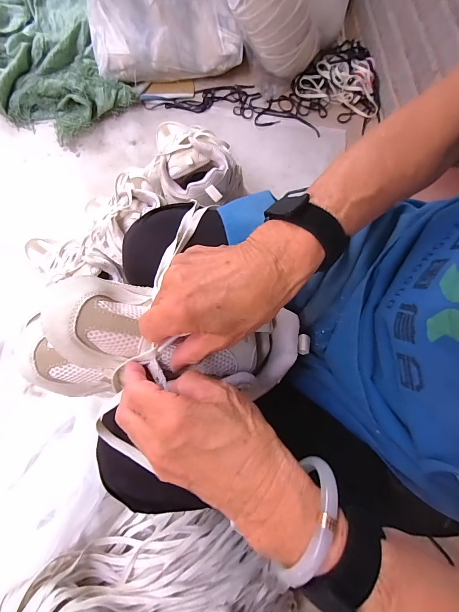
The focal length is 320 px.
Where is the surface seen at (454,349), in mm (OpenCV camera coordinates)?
(149, 25, 222)

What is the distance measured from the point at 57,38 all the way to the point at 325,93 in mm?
873

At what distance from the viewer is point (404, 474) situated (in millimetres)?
317

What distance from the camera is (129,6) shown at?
74.2 cm

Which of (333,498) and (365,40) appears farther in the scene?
(365,40)

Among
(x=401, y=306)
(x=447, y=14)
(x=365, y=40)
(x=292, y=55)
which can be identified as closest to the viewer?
(x=401, y=306)

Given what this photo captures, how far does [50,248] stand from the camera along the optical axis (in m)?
0.627

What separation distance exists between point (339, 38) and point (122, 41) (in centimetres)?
67.8

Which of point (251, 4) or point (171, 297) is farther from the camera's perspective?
point (251, 4)

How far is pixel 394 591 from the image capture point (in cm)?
18.8

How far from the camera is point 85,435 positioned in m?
0.483

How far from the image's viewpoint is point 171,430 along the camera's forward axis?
7.75 inches

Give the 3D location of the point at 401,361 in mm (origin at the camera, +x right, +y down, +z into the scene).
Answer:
(133, 39, 260)

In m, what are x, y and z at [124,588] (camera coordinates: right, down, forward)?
(-0.132, 0.344, 0.433)

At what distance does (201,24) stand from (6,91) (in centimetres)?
57.1

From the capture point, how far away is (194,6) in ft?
2.511

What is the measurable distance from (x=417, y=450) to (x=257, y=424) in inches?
6.48

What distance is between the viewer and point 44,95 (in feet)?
2.717

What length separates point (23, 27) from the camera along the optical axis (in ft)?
2.997

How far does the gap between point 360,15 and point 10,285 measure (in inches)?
49.66

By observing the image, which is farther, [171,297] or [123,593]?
[123,593]

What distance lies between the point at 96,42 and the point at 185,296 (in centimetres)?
99.9

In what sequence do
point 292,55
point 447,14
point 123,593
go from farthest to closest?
point 292,55
point 447,14
point 123,593
